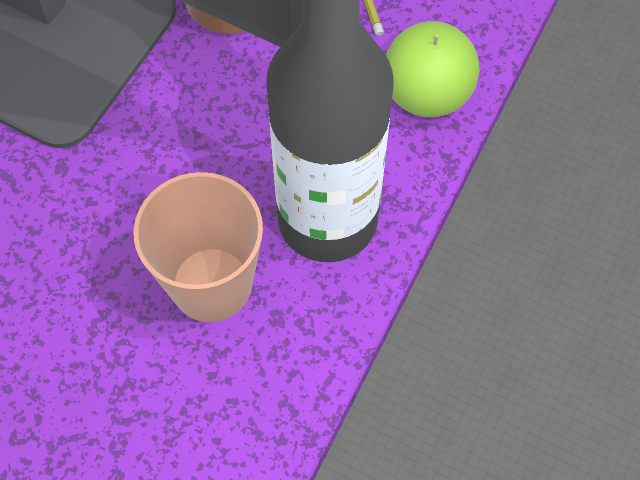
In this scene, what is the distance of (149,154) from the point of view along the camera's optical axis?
32.51 inches

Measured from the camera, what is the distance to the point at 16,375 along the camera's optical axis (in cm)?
75.1

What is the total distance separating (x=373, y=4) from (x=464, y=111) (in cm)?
12.2

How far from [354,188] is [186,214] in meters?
0.129

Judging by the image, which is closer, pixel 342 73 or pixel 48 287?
pixel 342 73

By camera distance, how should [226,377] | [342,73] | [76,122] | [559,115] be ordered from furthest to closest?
[559,115]
[76,122]
[226,377]
[342,73]

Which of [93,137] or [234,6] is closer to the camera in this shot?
[234,6]

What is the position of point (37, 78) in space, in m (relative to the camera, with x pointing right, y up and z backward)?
(-0.224, 0.128, -0.843)

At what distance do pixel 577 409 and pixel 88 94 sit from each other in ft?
3.627

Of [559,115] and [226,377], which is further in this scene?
[559,115]

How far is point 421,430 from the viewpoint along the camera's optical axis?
1.675m

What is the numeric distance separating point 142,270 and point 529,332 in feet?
3.532

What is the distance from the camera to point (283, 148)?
659 millimetres

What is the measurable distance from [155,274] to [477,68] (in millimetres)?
297

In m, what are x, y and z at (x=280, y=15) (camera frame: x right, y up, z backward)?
(-0.024, 0.139, -0.657)

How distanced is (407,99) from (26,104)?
0.976 ft

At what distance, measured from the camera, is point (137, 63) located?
0.851 metres

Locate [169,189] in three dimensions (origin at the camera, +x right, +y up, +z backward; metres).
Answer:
(-0.101, 0.034, -0.712)

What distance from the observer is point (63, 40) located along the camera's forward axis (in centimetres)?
85.8

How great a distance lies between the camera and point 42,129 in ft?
2.702

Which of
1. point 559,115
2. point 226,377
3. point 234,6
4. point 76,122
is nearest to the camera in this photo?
point 234,6

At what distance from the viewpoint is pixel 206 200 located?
73.4 centimetres

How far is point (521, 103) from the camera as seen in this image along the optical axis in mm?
1926
